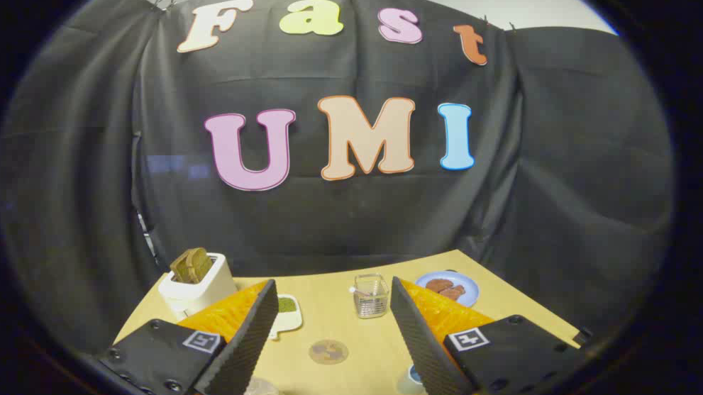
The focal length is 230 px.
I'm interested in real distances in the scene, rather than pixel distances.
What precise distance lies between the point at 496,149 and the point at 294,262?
1.049 metres

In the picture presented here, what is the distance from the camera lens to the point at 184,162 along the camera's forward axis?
2.101 ft

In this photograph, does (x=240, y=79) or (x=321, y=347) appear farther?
(x=240, y=79)

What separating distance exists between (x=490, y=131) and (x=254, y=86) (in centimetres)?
99.4

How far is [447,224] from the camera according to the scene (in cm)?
91.7

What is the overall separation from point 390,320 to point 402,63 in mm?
967

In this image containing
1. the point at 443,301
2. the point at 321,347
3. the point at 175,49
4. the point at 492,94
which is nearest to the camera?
the point at 443,301

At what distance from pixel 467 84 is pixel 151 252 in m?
1.549

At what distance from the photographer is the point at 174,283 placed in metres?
0.366

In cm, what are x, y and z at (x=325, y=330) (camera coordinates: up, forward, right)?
(-36.8, 47.3, -5.7)

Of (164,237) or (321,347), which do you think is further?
(164,237)

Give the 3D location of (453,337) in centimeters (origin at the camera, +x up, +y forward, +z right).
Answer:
(-6.2, 6.8, 4.0)

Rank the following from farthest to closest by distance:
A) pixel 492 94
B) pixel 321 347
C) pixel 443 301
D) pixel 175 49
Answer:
pixel 492 94 → pixel 175 49 → pixel 321 347 → pixel 443 301

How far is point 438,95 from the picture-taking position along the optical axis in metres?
0.801

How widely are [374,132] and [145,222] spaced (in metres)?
0.944

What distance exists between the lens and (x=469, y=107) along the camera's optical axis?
847 mm

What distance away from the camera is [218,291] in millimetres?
433

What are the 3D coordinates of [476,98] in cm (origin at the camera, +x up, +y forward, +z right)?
(50.6, 84.7, 56.9)

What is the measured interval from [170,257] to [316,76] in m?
0.955

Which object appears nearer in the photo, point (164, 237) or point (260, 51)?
point (260, 51)

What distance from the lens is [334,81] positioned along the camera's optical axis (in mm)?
688

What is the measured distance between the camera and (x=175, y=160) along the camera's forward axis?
0.628 meters

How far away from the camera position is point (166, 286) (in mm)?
345
